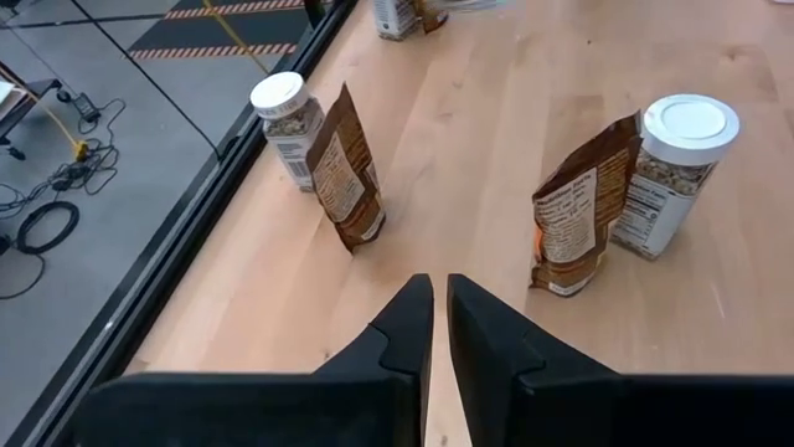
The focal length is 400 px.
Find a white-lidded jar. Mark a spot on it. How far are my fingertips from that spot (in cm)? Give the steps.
Where the fingertips would meet: pixel (437, 298), depth ≈ 11.0 cm
White-lidded jar: pixel (690, 123), depth ≈ 21.2 cm
Forward = object depth − fingertip depth = 21.2 − 11.0 = 10.2 cm
Right of the fingertips ≈ 14.5 cm
Down from the fingertips ≈ -7.5 cm
Straight-line distance = √(forward² + right² + down²) = √(10.2² + 14.5² + (-7.5)²) = 19.2 cm
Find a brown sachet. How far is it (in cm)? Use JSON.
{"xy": [579, 196], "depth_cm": 21.8}
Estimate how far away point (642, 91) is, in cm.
38.0
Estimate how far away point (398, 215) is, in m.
0.355
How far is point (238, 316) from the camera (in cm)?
32.9
